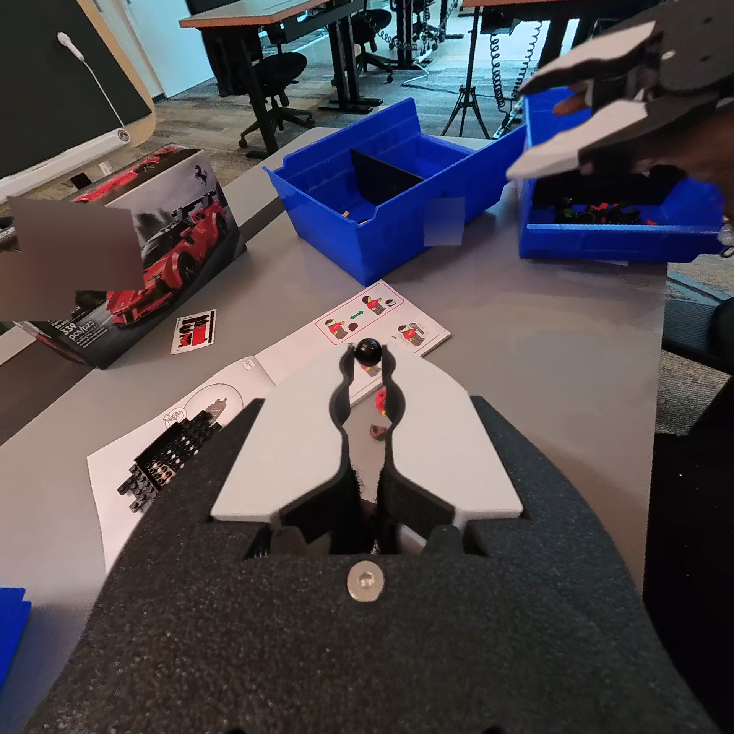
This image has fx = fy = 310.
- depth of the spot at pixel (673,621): 19.3 cm
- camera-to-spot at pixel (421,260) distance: 42.8 cm
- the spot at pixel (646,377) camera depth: 29.0 cm
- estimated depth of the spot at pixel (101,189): 32.5 cm
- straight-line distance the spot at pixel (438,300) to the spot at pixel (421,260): 8.3 cm
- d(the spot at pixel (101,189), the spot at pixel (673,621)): 60.1 cm
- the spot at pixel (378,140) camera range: 49.7 cm
